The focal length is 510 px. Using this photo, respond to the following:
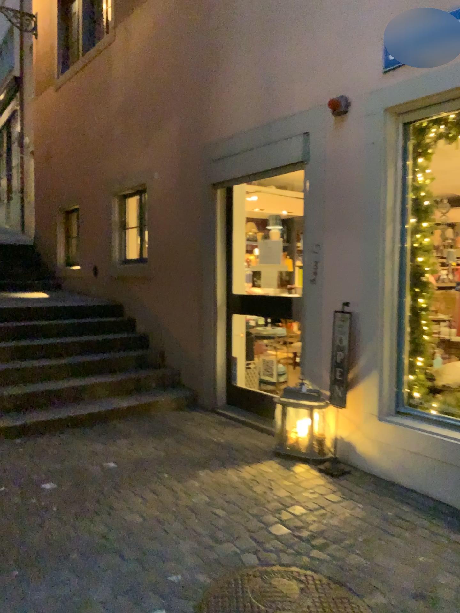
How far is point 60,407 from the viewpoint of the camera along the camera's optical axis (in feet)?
14.5

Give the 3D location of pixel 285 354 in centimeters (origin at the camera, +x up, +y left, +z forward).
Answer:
(-47, -48, 437)

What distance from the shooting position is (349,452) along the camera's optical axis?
11.8 feet

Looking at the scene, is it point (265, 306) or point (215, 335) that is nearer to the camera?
point (265, 306)

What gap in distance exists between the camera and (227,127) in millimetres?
4633

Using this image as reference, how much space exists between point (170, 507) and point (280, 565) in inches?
30.3

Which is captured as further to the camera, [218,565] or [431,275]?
[431,275]

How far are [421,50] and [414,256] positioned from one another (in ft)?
4.15

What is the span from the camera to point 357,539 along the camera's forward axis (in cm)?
258

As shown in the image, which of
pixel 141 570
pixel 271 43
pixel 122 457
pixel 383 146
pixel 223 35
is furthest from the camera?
pixel 223 35

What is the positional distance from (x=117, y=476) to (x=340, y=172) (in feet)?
8.36

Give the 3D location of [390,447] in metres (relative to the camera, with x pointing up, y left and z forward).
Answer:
(-0.97, -1.06, 3.35)

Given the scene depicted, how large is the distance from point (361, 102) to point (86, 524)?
3082 mm

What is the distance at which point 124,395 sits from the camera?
15.9 feet

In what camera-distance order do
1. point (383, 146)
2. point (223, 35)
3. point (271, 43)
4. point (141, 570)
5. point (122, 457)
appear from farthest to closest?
point (223, 35) > point (271, 43) > point (122, 457) > point (383, 146) > point (141, 570)

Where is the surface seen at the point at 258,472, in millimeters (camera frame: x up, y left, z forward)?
(-1132, -195, 3367)

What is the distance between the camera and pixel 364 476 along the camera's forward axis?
3.41 meters

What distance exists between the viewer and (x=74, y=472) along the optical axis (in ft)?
10.9

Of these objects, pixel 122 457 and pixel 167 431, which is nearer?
pixel 122 457

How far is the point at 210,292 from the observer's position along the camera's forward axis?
15.9ft

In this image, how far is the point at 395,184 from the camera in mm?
3359

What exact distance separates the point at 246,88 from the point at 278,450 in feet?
9.84

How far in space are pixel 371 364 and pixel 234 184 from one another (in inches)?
78.6
